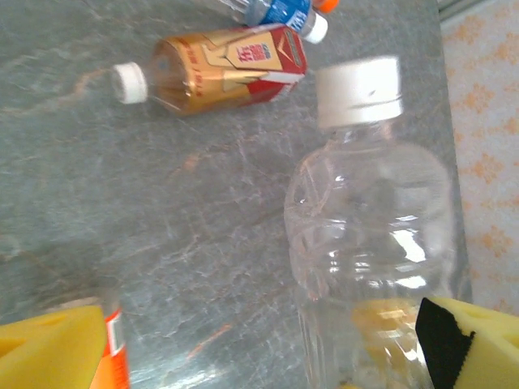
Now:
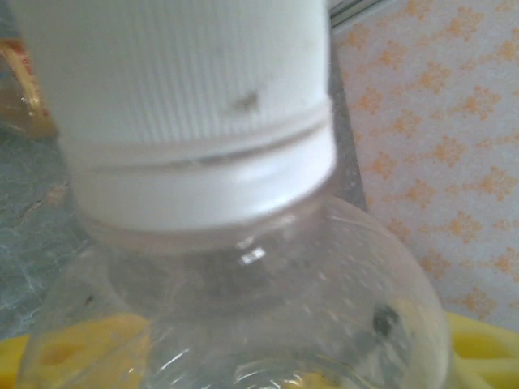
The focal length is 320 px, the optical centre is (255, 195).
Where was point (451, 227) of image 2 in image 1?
out of view
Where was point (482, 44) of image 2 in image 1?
out of view
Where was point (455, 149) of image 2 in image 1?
out of view
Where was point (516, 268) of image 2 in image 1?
out of view
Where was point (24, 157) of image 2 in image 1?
[173, 131]
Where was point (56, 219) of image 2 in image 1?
[191, 183]
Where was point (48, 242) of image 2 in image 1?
[184, 201]
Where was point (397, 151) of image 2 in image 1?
[506, 153]
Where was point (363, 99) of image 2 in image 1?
[469, 97]
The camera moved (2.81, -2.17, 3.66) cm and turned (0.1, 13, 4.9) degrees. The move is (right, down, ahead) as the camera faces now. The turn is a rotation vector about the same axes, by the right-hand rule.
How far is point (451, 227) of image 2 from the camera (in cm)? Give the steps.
In image 1: out of view, so can't triangulate
Estimated depth ≈ 58.3 cm
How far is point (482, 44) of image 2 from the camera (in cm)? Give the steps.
In image 1: out of view, so can't triangulate
Estimated depth ≈ 53.4 cm
